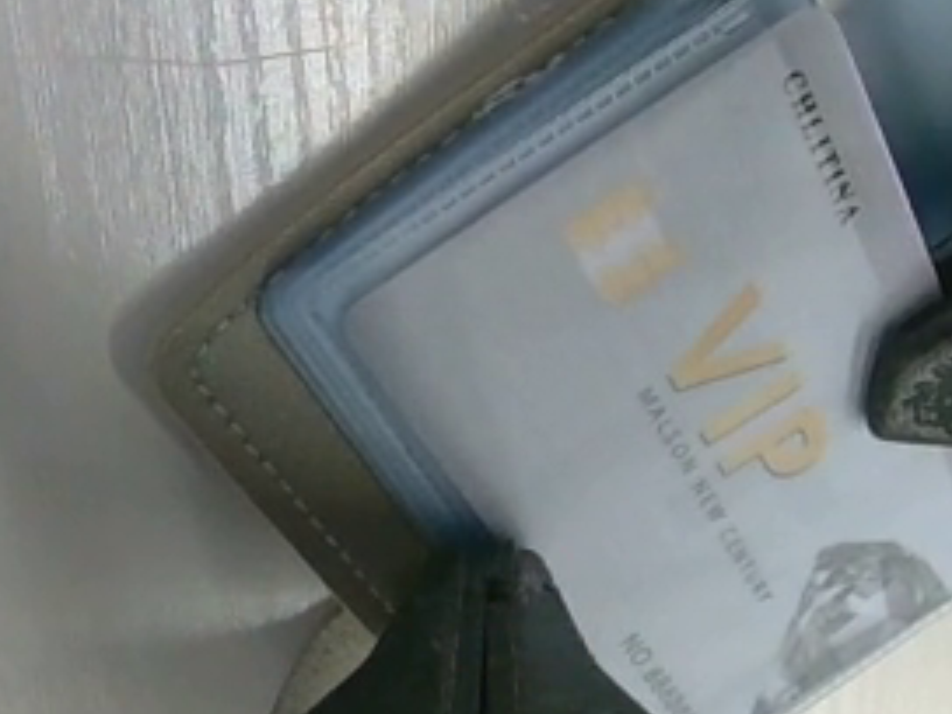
Query: Is the measured width of the pale credit card below 1 inch? True or false?
Result: false
Query: To be centred horizontally in the shot, must the pale credit card move to the right or to the left?
Result: left
